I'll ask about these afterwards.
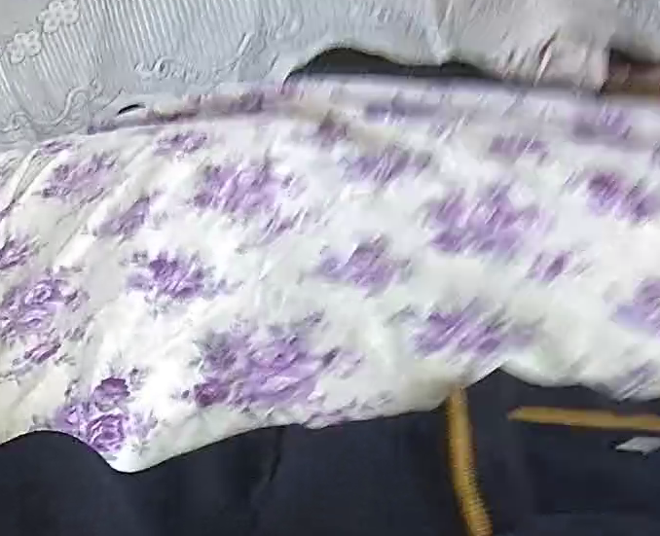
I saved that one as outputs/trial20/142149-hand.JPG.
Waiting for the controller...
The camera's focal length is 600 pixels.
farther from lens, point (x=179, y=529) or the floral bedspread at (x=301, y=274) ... floral bedspread at (x=301, y=274)
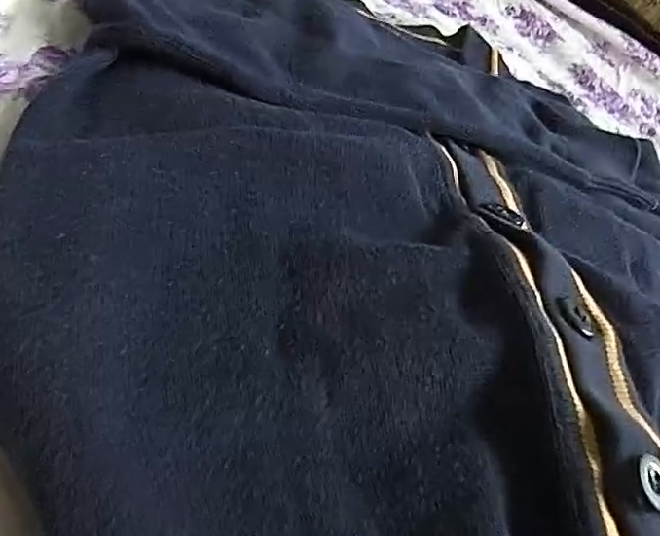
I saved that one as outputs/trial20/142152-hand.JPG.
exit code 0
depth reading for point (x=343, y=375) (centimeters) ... 13.7
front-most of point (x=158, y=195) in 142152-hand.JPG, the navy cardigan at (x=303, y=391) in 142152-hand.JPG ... navy cardigan at (x=303, y=391) in 142152-hand.JPG
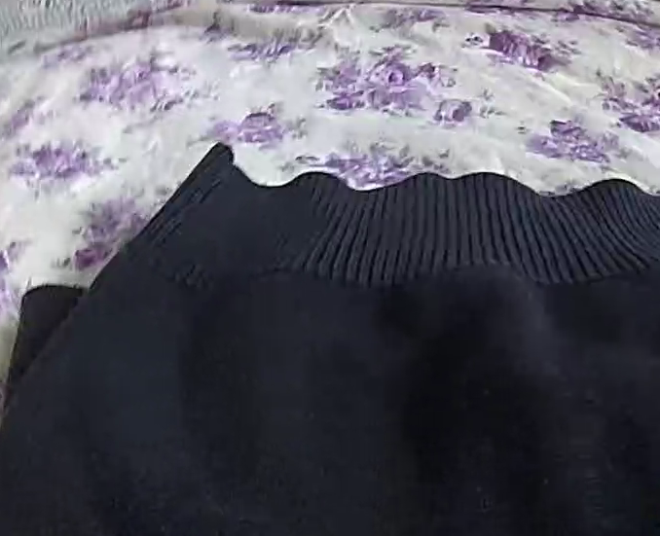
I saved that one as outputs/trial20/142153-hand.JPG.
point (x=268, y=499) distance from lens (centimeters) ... 11.4
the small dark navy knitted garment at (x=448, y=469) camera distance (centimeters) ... 11.6
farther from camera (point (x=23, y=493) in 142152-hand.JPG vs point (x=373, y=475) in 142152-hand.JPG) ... point (x=373, y=475) in 142152-hand.JPG
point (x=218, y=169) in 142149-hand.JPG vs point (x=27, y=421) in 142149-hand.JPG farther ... point (x=218, y=169) in 142149-hand.JPG
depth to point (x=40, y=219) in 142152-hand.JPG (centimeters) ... 13.8
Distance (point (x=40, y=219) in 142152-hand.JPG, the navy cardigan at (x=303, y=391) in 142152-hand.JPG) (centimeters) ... 7.9
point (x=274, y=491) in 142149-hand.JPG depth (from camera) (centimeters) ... 19.7
